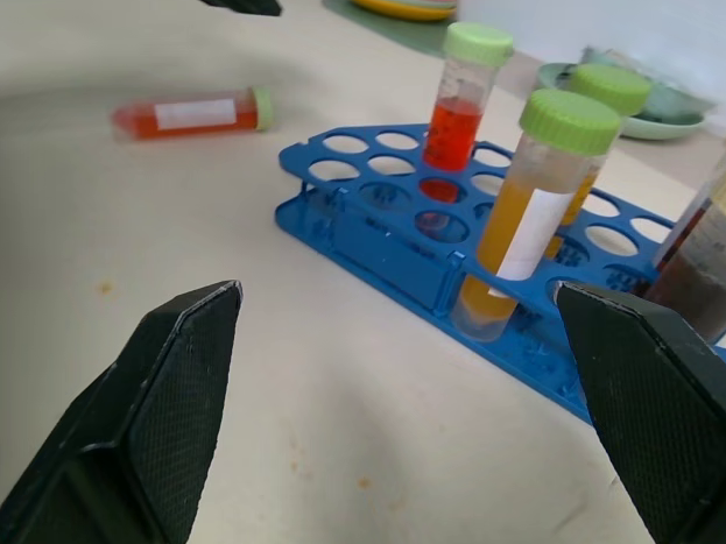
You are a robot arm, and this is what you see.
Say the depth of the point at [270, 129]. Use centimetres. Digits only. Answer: 37.4
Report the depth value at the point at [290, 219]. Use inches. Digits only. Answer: 10.8
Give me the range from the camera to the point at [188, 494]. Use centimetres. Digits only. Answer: 7.0
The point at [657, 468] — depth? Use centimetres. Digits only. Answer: 6.8
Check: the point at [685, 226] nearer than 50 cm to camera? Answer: yes
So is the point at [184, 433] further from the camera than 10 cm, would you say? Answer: no
